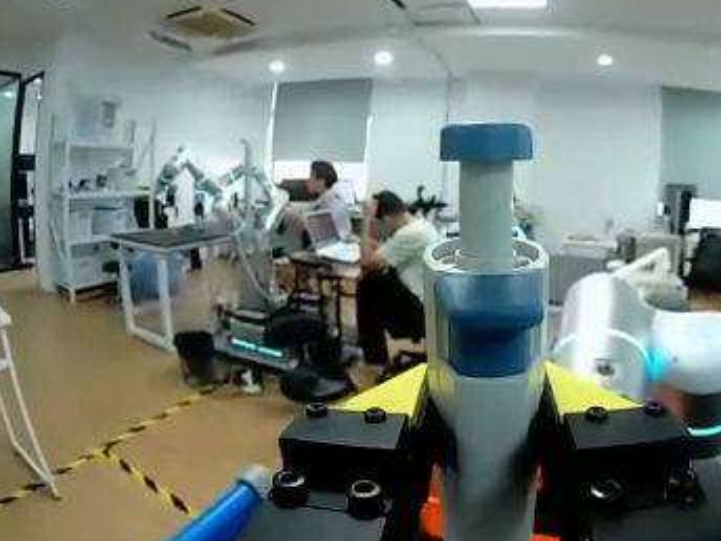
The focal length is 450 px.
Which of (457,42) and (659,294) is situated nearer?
(659,294)

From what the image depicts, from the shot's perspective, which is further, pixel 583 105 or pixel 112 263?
pixel 583 105

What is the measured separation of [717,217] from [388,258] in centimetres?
391.2

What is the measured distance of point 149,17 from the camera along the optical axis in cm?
336.5

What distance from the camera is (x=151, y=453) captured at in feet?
5.916

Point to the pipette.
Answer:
[485, 370]

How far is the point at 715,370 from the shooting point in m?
0.304

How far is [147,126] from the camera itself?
4.628 m

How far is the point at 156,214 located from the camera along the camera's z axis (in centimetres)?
478.1

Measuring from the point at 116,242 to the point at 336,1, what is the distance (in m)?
2.519

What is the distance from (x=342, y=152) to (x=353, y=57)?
149.1cm

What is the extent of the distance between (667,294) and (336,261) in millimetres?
1738

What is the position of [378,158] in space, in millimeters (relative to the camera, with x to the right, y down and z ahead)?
(211, -1444, 5663)

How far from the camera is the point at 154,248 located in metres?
2.760

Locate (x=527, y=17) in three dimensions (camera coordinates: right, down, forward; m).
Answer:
(1.301, -2.093, 3.062)

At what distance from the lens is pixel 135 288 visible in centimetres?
382.0

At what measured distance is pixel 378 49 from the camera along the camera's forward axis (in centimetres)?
416.2

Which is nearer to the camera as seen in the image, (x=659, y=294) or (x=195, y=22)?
(x=659, y=294)
